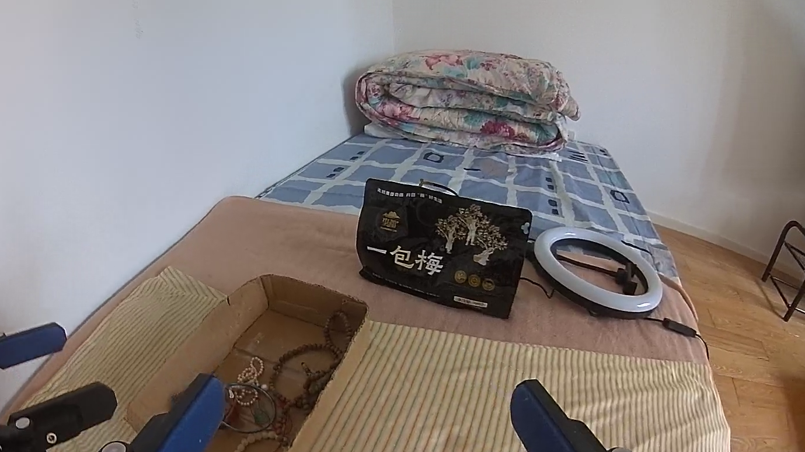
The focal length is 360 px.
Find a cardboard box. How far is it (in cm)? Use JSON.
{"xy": [272, 315], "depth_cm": 47.5}
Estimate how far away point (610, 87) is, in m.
1.12
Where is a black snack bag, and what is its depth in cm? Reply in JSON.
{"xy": [447, 249], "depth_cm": 46.9}
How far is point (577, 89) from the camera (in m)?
1.20
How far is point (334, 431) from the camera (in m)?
0.34
